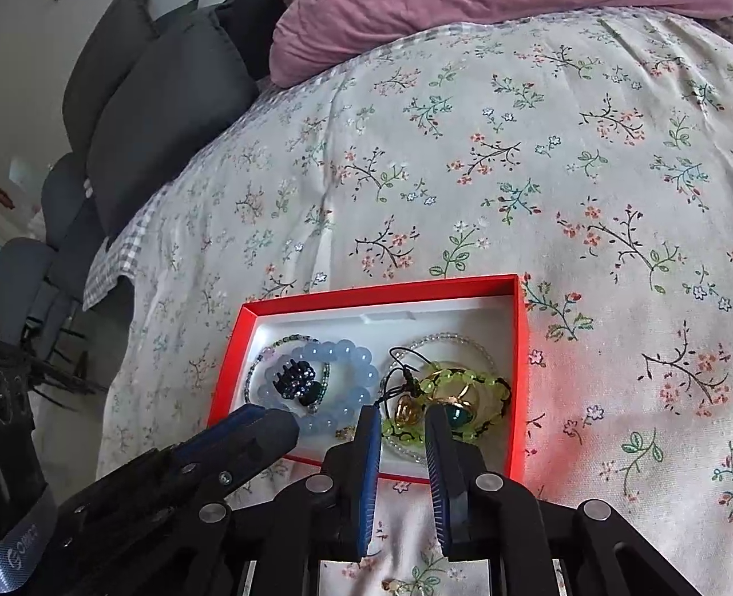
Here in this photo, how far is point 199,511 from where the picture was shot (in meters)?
0.065

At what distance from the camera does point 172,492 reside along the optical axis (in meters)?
0.086

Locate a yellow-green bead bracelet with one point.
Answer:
[466,376]

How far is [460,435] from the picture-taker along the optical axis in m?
0.135

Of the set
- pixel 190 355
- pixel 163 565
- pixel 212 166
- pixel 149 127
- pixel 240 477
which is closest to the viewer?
pixel 163 565

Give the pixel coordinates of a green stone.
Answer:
(458, 420)

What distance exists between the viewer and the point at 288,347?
0.715 feet

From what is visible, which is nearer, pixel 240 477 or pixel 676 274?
pixel 240 477

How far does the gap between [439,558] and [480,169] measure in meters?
0.263

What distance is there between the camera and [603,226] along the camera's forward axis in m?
0.179

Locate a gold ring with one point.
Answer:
(405, 410)

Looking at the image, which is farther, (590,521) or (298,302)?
(298,302)

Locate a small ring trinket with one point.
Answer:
(405, 593)

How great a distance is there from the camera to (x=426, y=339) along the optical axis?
0.175m

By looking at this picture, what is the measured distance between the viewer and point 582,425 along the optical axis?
0.142 m

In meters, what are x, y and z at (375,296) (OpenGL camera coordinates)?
(0.005, 0.001, -0.188)

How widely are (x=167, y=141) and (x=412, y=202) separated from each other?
0.706m

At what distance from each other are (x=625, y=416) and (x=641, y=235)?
4.38 inches

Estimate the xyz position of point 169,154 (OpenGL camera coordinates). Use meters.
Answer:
(-0.473, 0.345, -0.695)

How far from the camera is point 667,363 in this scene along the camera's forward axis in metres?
0.129

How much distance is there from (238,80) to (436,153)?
633mm
